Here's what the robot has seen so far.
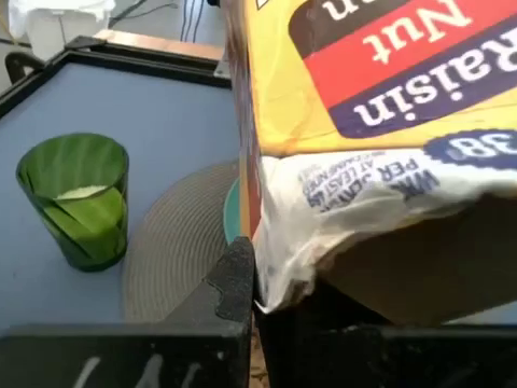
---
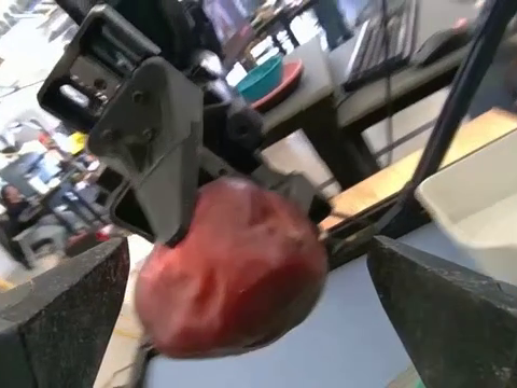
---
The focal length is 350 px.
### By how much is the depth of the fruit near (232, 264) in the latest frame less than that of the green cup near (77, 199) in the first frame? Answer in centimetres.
16.2

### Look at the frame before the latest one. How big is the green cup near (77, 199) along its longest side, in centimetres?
12.9

